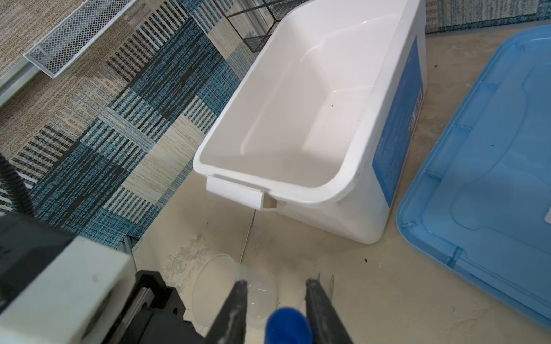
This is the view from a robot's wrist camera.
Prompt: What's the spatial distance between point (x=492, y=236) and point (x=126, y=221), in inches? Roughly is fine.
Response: 32

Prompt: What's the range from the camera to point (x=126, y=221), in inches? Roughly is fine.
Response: 27

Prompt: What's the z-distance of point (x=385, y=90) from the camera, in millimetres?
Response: 191

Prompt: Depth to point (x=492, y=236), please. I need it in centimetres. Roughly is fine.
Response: 24

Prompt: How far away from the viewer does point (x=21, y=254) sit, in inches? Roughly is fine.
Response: 3

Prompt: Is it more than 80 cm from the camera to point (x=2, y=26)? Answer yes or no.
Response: no

